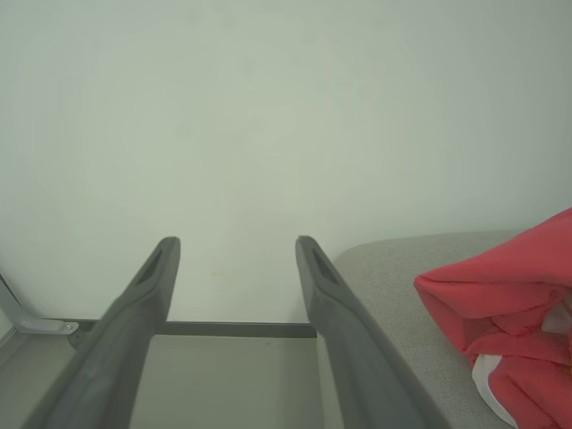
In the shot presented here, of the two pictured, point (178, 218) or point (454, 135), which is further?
point (178, 218)

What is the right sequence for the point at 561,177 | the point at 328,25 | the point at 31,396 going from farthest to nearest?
the point at 31,396
the point at 561,177
the point at 328,25

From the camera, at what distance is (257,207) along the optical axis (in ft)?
1.942

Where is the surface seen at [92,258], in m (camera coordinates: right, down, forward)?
(-0.500, 0.111, 0.683)

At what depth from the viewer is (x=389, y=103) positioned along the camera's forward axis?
19.52 inches

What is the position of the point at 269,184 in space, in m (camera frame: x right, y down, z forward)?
(-0.036, -0.058, 0.570)

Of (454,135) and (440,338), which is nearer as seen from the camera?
(440,338)

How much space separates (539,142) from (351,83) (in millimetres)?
311

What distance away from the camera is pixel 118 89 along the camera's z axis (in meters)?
0.504

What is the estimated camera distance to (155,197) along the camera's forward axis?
1.961ft

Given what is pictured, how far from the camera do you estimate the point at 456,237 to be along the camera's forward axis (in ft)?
1.658

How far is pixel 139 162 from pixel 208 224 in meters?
0.187

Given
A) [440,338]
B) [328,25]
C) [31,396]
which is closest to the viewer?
[440,338]

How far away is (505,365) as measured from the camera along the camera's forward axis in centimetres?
24.1

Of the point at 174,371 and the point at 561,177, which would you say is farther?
the point at 174,371

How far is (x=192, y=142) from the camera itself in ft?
1.777

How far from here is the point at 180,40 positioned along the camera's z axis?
46.8cm

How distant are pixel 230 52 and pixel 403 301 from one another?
447 millimetres

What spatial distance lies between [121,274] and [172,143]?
393 mm

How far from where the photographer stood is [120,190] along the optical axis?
23.42 inches

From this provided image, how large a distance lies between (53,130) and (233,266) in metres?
0.472

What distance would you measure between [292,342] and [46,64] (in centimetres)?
80.3

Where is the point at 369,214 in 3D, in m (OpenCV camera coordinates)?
(0.155, 0.001, 0.582)
